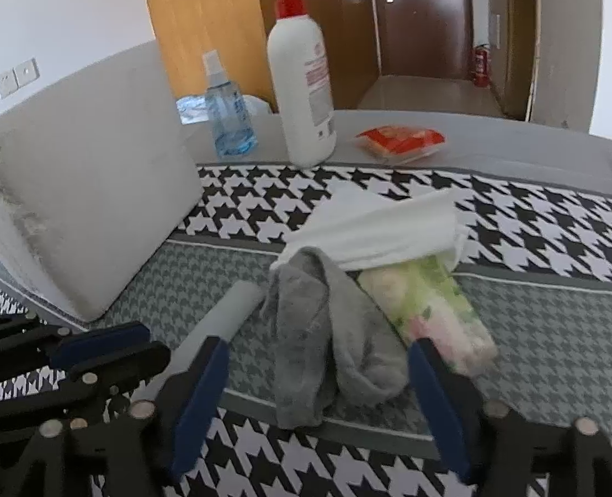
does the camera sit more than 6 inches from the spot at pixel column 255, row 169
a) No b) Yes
b
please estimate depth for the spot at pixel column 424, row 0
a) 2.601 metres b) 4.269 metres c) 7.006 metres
a
